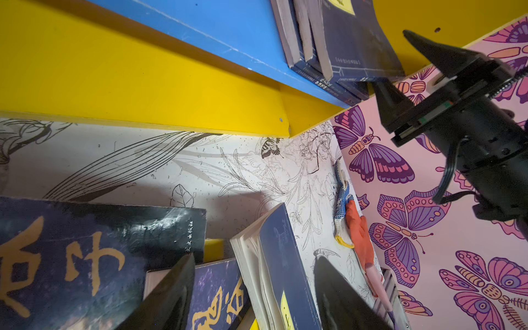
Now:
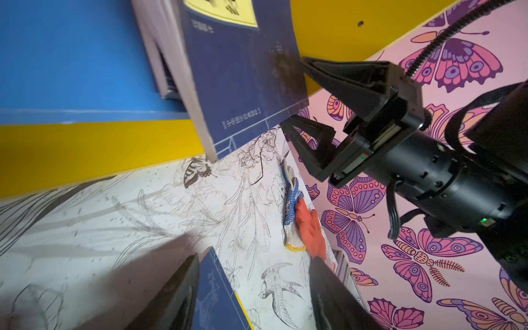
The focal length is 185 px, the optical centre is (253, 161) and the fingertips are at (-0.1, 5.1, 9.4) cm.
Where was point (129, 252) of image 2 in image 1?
[227, 188]
